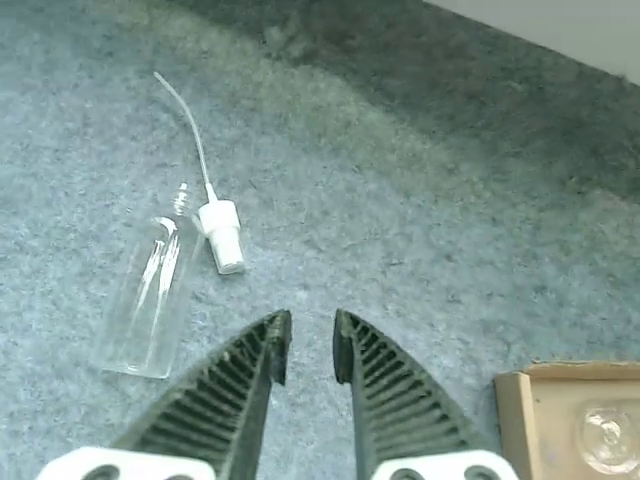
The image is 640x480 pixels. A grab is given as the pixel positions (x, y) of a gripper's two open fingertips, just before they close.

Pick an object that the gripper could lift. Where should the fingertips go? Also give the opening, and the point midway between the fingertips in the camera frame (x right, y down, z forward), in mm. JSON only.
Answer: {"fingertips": [[192, 251], [260, 230]], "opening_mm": 44, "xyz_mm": [-66, 0, 283]}

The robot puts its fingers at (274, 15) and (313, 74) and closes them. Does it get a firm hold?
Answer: Yes

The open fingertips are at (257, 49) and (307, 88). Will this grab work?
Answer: No

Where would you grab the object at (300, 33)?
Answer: [[262, 30], [315, 65]]

